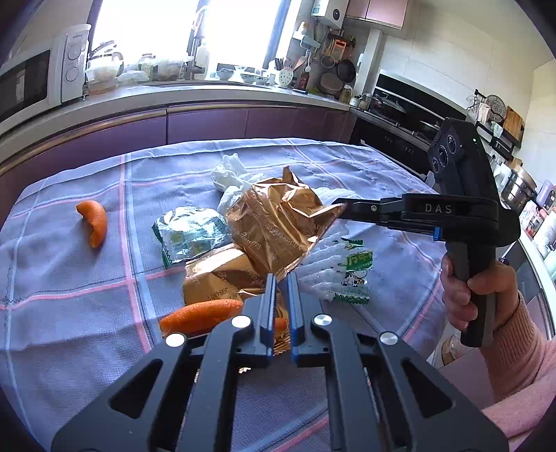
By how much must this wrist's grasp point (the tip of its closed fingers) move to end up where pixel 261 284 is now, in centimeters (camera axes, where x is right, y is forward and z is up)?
(-1.3, 2.1, -0.9)

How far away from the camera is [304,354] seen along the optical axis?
0.216 ft

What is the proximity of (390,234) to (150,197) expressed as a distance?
1.075ft

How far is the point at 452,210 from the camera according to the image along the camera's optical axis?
0.12m

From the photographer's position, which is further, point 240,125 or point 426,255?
point 240,125

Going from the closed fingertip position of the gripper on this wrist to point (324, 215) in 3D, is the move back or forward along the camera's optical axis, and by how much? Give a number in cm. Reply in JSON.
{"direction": "forward", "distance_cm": 3.0}

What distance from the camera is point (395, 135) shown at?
133.5cm

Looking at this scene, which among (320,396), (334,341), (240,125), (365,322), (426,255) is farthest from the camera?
(240,125)

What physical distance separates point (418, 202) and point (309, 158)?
12.79 inches

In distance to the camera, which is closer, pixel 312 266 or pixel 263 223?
pixel 263 223

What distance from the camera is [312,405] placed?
0.11 metres

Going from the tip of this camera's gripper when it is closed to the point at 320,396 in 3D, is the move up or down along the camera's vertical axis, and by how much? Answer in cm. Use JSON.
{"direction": "down", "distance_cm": 8.6}

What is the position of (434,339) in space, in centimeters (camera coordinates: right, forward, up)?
(16.6, 16.0, -12.4)

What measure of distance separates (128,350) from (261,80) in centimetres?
149.4

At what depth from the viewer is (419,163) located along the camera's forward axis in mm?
1286

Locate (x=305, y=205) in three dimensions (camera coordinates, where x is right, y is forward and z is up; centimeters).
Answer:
(2.0, 16.8, 1.5)

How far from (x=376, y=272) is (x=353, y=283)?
65mm

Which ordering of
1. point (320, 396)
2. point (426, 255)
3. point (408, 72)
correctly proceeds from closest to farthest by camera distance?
point (320, 396) → point (426, 255) → point (408, 72)

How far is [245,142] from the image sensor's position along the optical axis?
1.310 feet

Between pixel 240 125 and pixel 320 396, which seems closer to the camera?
pixel 320 396

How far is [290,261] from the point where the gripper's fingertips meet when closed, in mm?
20

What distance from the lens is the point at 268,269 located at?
0.496 ft

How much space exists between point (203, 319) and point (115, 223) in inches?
6.42

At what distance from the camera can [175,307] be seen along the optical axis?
0.14 metres

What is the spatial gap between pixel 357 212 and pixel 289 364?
0.446 feet

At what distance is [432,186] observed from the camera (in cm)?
116.3

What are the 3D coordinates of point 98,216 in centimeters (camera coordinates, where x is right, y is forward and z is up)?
(-18.2, 15.7, 0.8)
